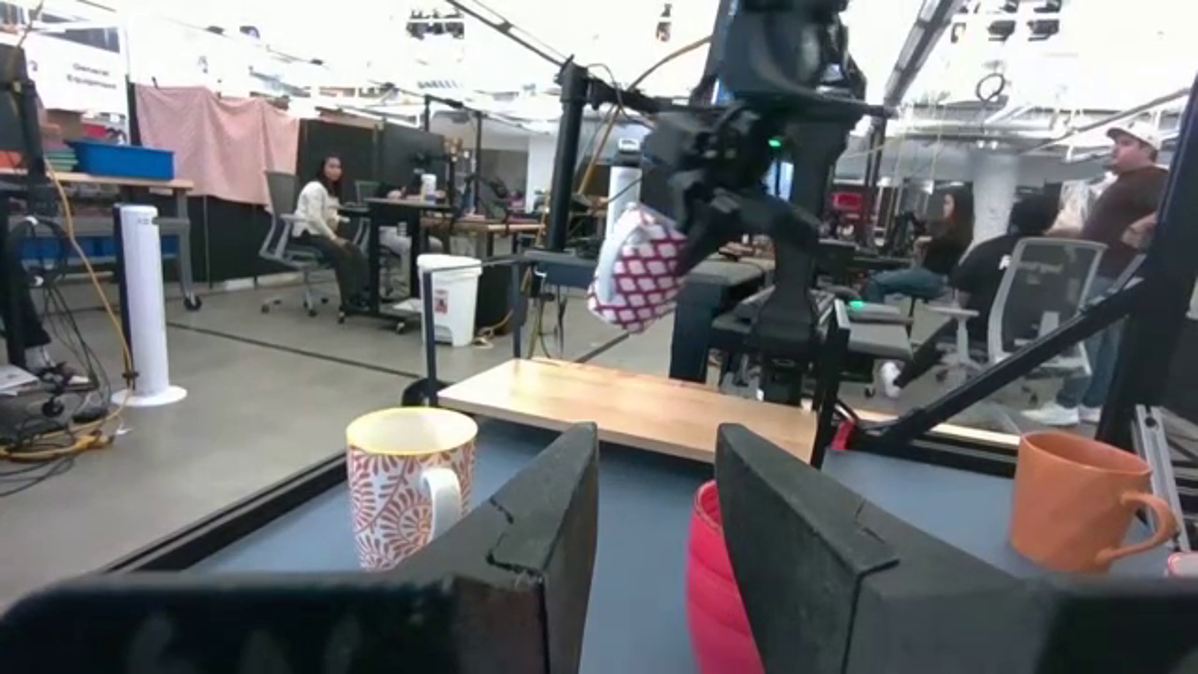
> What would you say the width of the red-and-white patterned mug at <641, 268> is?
7.7 cm.
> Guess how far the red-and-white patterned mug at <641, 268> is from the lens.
52.9 cm.
